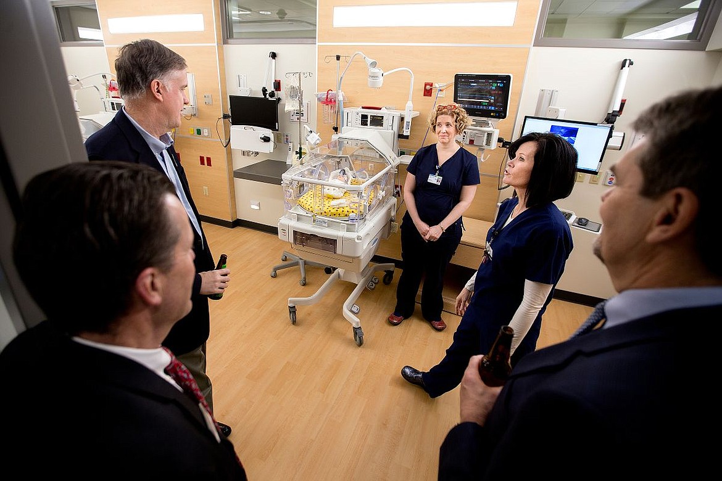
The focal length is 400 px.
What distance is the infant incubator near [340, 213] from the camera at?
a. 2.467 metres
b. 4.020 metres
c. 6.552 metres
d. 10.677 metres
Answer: a.
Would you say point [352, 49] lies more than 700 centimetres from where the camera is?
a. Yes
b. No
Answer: b.
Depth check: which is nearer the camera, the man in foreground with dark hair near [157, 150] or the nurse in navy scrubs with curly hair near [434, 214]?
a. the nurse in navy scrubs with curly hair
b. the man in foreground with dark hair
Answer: b.
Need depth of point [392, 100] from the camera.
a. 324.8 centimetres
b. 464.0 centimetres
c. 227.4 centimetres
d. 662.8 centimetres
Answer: a.
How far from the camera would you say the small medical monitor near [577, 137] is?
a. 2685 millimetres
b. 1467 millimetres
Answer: a.
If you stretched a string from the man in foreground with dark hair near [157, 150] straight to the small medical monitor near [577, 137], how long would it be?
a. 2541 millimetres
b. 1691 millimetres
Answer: a.
